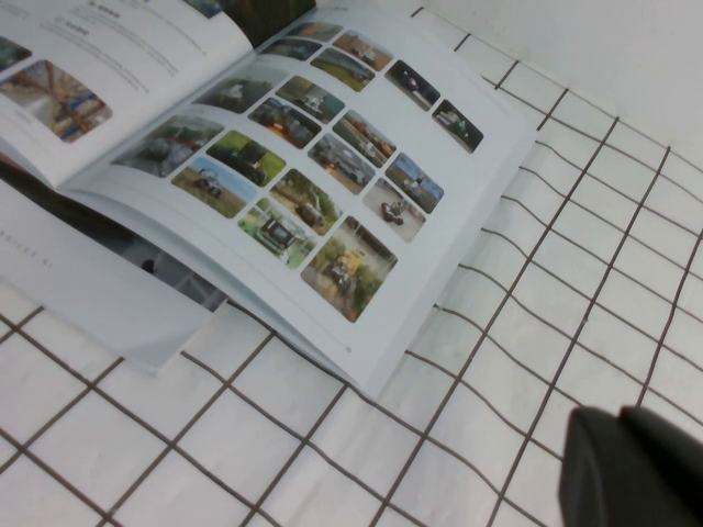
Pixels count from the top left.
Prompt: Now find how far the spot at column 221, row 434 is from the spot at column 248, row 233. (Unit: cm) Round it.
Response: around 11cm

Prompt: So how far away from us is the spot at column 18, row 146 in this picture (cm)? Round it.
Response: around 37cm

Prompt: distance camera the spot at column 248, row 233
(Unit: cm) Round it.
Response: around 36cm

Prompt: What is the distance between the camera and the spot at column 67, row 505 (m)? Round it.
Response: around 0.29m

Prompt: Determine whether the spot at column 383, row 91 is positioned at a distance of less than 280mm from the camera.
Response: no

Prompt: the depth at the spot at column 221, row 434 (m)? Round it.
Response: around 0.32m

